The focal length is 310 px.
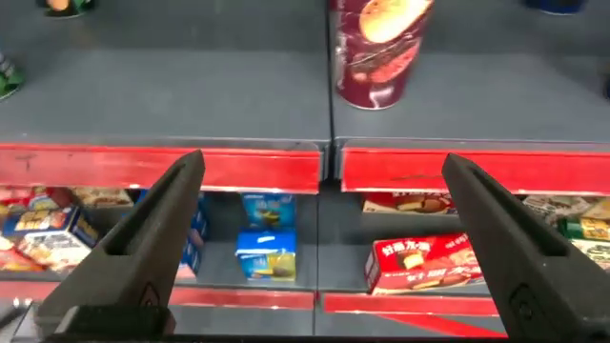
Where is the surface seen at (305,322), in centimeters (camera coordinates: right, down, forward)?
(0.6, 37.2, 76.9)

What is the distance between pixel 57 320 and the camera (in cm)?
6.2

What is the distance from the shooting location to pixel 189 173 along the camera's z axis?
0.367ft

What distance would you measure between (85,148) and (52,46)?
188 mm

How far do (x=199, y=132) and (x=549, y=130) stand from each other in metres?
0.314

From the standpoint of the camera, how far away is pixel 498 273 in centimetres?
9.0

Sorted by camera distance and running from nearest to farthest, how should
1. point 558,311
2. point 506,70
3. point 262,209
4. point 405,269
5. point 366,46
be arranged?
point 558,311
point 366,46
point 506,70
point 405,269
point 262,209

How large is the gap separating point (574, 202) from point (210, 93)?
26.76 inches

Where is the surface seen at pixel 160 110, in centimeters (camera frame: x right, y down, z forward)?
(-14.0, -6.0, 30.7)

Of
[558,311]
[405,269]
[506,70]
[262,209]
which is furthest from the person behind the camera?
[262,209]

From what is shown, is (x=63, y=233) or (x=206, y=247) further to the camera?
(x=206, y=247)

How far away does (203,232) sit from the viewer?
0.623 m

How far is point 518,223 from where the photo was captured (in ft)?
0.291

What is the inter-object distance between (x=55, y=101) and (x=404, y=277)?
530 millimetres

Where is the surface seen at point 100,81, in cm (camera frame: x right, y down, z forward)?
(-21.5, -9.6, 33.0)

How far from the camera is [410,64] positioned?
0.875ft

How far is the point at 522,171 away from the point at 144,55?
407 mm

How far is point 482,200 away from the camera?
0.098 metres

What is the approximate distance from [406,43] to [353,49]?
0.042 metres

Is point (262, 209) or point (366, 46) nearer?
point (366, 46)

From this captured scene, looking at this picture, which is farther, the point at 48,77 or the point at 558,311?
the point at 48,77

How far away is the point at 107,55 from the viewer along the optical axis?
359 mm

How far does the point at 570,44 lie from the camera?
0.353m
